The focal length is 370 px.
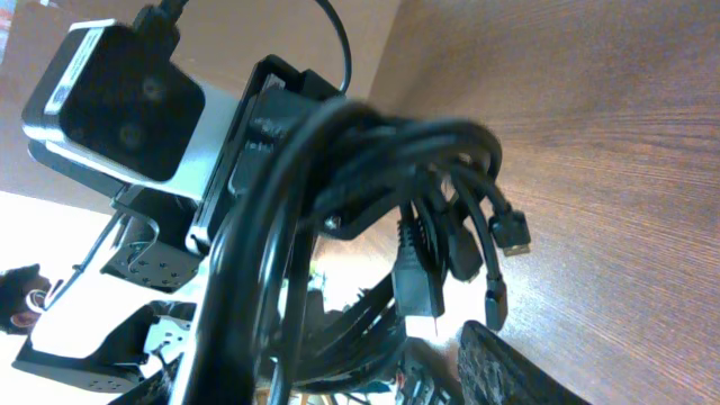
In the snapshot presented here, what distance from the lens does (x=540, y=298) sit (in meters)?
0.389

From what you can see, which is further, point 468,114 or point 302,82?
point 468,114

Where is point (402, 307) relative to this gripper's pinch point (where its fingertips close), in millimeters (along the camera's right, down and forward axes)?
(20, 12, 68)

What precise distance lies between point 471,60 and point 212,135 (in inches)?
22.61

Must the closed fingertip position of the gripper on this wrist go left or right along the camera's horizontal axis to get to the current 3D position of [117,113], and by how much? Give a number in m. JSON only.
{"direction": "left", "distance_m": 0.079}

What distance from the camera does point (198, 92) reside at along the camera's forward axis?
145 mm

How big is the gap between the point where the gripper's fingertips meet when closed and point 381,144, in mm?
55

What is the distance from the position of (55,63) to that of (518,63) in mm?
540

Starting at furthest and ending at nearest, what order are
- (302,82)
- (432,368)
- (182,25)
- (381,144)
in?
1. (182,25)
2. (432,368)
3. (302,82)
4. (381,144)

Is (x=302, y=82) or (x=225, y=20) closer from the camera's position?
(x=302, y=82)

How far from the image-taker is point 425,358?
0.515 m

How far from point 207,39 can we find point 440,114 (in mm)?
591

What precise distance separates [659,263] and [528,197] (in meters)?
0.157

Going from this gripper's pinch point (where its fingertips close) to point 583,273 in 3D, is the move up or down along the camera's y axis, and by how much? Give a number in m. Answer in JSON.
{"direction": "down", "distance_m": 0.036}

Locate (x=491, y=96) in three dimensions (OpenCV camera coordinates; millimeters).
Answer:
(203, -160, 551)

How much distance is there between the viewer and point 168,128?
0.445ft

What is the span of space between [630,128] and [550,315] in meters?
0.201

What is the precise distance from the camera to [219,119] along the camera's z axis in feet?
0.520

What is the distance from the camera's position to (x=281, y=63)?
0.180 meters

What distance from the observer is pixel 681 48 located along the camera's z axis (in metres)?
0.331

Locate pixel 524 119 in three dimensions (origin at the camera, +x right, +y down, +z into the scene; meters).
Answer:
(0.220, -0.107, 0.477)

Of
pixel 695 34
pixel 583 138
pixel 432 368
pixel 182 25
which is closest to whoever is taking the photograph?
pixel 695 34

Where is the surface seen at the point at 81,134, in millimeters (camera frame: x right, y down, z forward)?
(-85, -21, 111)

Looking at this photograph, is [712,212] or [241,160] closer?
[241,160]

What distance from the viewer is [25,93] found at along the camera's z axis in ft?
2.527

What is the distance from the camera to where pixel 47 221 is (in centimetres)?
83.2

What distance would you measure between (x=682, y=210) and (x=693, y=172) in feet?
0.107
